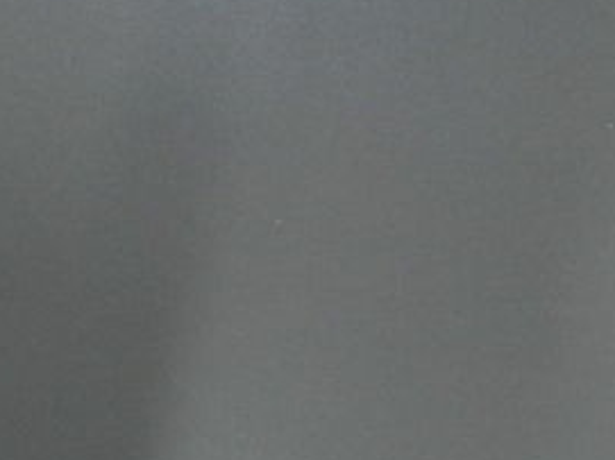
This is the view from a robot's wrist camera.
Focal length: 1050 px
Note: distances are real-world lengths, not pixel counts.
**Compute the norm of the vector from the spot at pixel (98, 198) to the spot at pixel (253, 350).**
I'd say 7.4 cm.

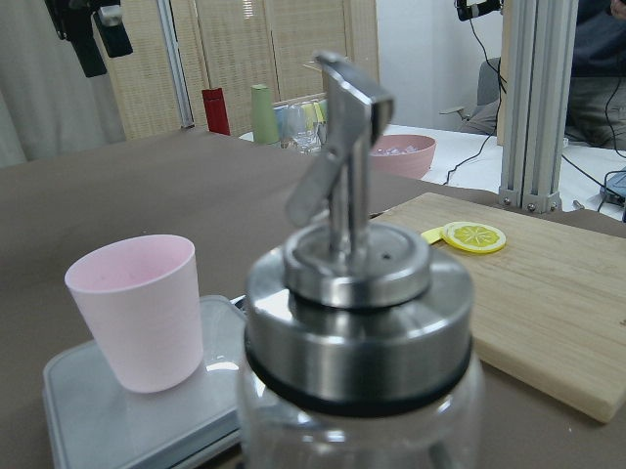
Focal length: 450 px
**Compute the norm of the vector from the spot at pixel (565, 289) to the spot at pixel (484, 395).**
I'd say 14.2 cm.

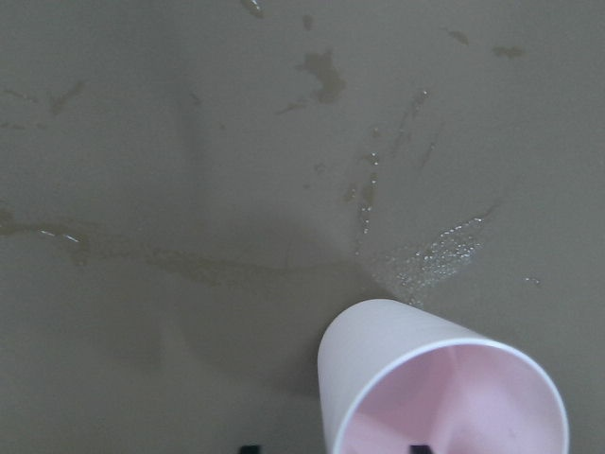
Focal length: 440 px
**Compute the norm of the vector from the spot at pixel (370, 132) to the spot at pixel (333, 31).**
I'd say 4.7 cm.

